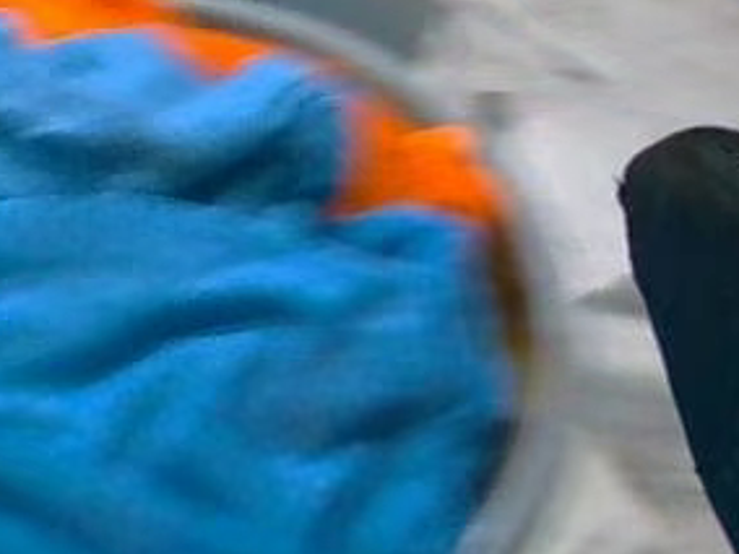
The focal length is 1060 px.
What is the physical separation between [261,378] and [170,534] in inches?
1.68

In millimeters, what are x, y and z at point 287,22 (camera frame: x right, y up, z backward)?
(-37, 115, -466)

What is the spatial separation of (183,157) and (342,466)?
89 millimetres

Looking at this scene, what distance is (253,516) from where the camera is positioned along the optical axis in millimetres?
245

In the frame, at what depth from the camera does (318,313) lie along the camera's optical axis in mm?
266

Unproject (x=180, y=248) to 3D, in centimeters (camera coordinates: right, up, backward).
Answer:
(-4.8, 0.7, -26.5)

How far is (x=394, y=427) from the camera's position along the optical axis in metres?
0.27

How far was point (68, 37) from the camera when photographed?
31.5cm

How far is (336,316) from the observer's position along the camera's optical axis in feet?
0.88

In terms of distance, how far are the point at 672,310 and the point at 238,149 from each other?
19.9cm

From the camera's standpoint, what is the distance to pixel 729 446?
9.1 cm

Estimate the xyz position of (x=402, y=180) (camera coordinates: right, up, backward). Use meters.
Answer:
(0.010, 0.033, -0.360)

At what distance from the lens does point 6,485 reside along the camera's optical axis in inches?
9.01

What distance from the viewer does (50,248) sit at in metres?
0.26

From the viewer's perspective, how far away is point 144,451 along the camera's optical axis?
0.792 ft
